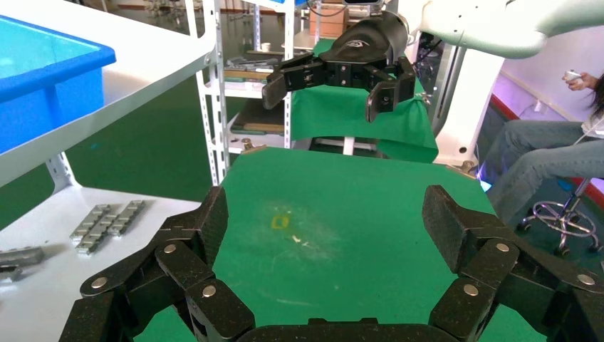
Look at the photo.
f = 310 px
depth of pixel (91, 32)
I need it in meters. 0.551
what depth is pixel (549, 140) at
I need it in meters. 1.761
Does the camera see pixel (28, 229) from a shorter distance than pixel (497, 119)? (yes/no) yes
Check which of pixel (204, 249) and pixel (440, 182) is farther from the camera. pixel (440, 182)
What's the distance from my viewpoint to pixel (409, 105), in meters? 1.380
